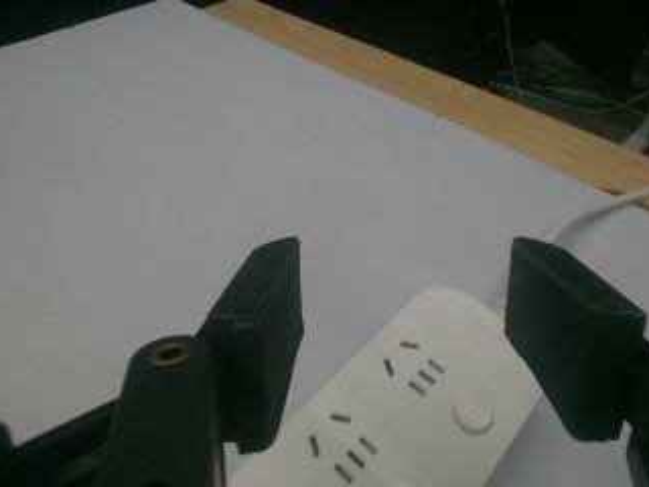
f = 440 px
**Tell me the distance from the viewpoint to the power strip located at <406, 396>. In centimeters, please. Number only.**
16.9

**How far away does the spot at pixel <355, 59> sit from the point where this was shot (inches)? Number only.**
17.7

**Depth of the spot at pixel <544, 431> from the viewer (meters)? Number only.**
0.187

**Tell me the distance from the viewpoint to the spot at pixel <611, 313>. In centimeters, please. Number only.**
6.5

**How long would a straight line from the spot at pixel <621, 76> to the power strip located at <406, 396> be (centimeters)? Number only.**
188.3

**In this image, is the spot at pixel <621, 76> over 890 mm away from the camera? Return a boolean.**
True

